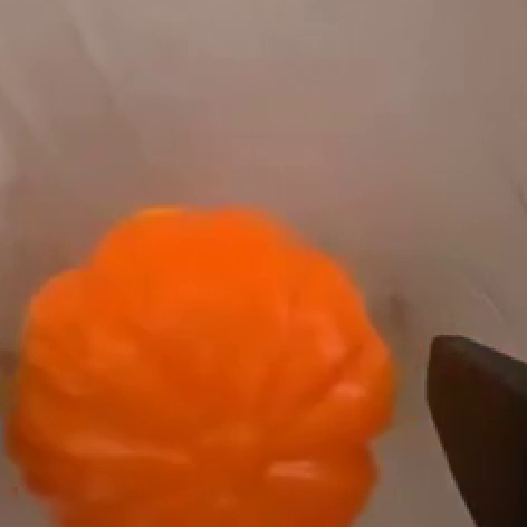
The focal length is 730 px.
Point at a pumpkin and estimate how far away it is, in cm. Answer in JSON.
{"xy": [208, 371], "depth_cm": 8.4}
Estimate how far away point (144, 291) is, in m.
0.09
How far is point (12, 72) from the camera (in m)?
0.11
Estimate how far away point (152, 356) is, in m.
0.09
